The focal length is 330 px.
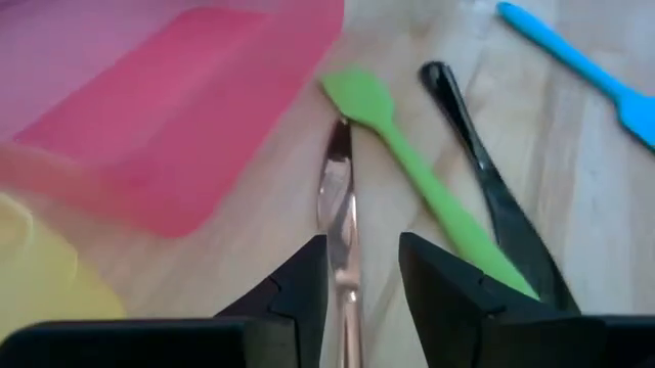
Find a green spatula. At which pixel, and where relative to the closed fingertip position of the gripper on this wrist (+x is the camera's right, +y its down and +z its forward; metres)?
[409,163], offset (0.034, -0.033, 0.075)

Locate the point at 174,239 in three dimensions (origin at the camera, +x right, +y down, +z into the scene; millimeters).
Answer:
(-78, 26, 164)

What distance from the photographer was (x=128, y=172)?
0.193 meters

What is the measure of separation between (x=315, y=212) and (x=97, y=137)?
15.7 cm

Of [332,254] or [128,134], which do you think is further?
[128,134]

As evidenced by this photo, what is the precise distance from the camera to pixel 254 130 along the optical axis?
21.0cm

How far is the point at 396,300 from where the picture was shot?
0.140 m

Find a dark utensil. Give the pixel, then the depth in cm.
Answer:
(481, 163), 18.2 cm

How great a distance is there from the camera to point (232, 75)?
25.1cm

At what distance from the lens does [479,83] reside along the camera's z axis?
229mm

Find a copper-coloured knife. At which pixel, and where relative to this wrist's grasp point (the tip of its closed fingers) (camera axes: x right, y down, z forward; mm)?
(339, 204), offset (-6, -10, 62)

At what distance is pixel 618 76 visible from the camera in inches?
8.91

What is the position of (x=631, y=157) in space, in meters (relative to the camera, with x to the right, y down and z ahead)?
(0.165, -0.016, 0.180)

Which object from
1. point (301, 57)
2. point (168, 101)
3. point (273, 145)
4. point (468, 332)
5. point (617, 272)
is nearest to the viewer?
point (468, 332)

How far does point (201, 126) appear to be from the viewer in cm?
21.5

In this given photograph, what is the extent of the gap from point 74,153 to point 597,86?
34.2 centimetres

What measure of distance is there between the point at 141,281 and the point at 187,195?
0.049m

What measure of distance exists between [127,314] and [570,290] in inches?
7.45

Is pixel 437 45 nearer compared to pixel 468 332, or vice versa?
pixel 468 332

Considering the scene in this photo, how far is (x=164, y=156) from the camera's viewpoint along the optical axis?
200 millimetres
